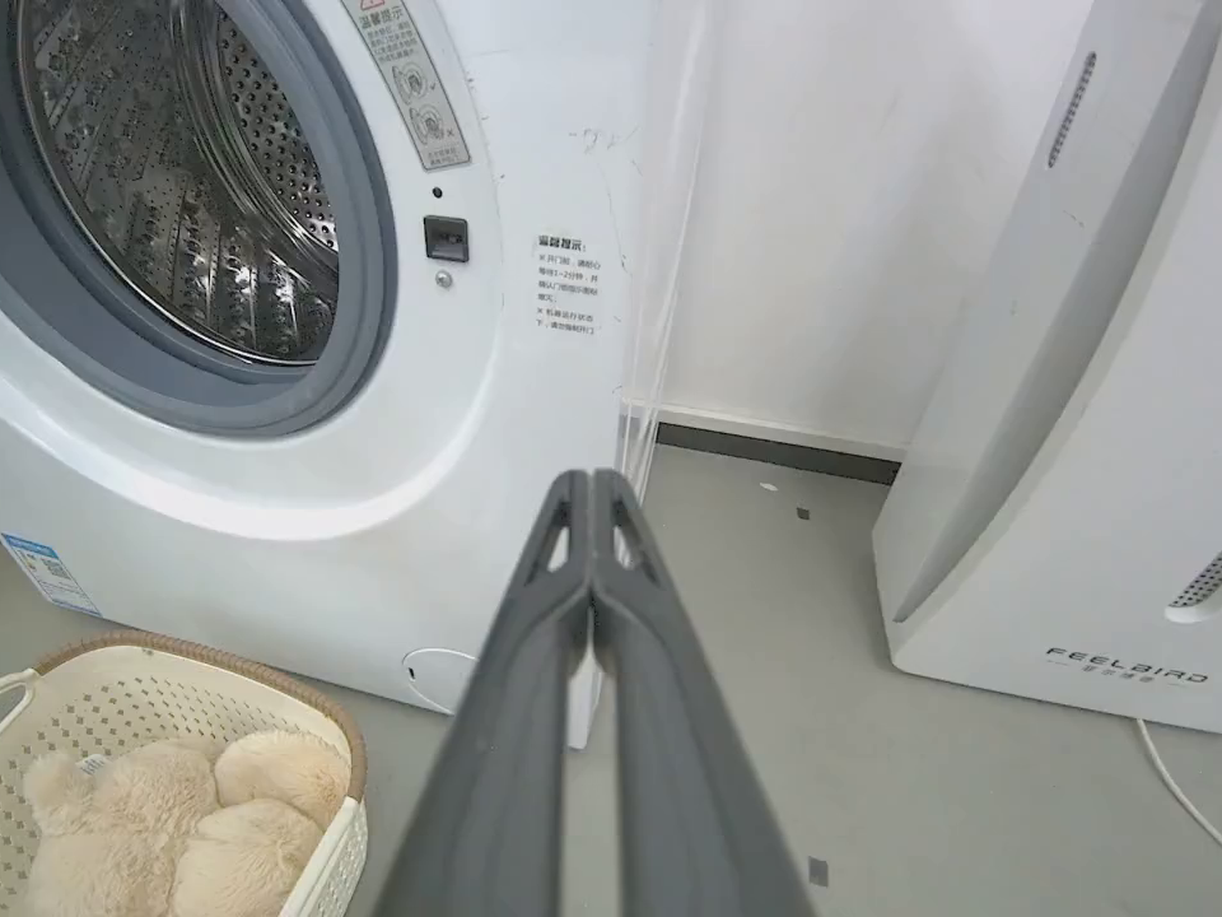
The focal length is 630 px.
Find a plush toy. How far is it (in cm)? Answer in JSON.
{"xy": [120, 813], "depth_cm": 41.0}
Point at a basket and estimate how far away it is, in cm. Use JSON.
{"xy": [131, 689], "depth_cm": 52.7}
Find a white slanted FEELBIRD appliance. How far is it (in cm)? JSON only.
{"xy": [1138, 562], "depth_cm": 49.1}
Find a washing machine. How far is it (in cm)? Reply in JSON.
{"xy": [233, 227], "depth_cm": 58.4}
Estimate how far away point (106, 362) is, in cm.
45.1
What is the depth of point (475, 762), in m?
0.061
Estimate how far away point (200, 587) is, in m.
0.557
